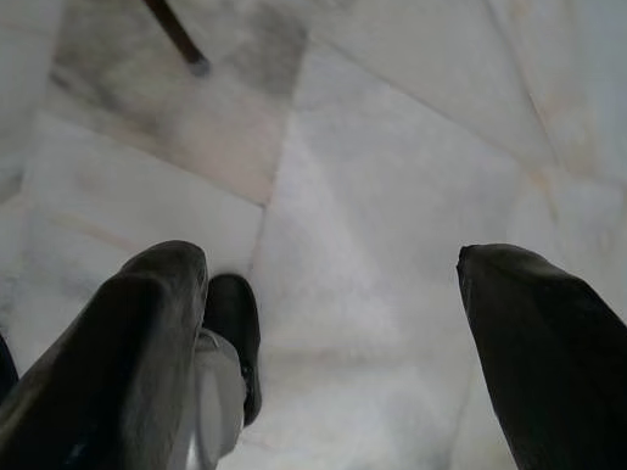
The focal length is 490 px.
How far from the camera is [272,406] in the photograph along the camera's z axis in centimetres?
63.8

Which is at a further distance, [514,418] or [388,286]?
[388,286]

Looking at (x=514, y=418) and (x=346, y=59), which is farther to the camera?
(x=346, y=59)

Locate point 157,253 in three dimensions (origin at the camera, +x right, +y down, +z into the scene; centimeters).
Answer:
(-2.9, 0.4, 9.1)

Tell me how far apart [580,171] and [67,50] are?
2.246 feet

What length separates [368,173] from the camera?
63.8 cm

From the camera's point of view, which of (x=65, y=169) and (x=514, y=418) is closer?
(x=514, y=418)

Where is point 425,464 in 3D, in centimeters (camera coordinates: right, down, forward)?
(14.7, 30.2, 65.1)

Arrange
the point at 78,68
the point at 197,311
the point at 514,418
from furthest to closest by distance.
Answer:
the point at 78,68 > the point at 197,311 > the point at 514,418

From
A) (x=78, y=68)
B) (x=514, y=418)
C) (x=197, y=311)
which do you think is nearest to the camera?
(x=514, y=418)

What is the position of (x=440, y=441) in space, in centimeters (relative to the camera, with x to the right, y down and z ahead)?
(16.6, 27.2, 65.1)

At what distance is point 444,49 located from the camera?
2.099 feet

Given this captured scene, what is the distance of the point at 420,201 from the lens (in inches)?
25.32

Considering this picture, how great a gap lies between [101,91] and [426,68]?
1.374ft

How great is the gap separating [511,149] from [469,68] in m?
0.120

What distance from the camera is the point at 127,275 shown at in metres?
0.076

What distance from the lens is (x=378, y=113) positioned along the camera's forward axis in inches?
25.06

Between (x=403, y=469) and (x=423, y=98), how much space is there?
0.487m

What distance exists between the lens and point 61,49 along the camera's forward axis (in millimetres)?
613

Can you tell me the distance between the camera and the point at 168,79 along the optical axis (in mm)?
619

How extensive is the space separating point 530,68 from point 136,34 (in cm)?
51.4

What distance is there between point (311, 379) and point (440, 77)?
1.406ft

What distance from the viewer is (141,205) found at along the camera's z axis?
623 mm
